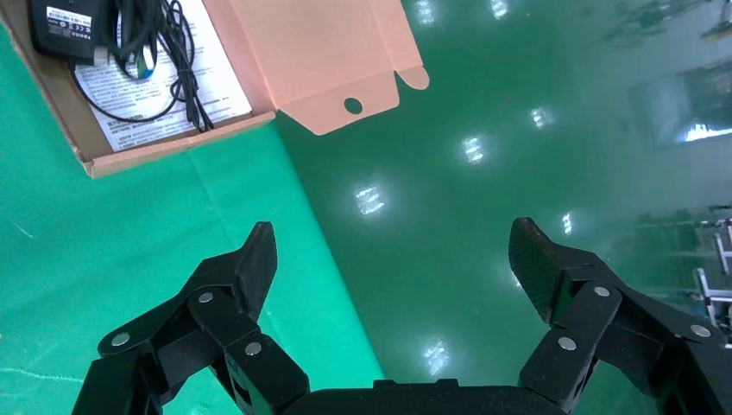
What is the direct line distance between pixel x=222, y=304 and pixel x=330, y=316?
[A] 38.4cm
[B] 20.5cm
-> A
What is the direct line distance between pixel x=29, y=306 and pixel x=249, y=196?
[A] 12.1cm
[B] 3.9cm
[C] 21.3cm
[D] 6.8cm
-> C
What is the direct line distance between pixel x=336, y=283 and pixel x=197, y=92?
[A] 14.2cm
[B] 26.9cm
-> B
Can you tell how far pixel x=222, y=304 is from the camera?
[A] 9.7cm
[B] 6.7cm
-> A
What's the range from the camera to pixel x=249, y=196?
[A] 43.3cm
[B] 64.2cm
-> A
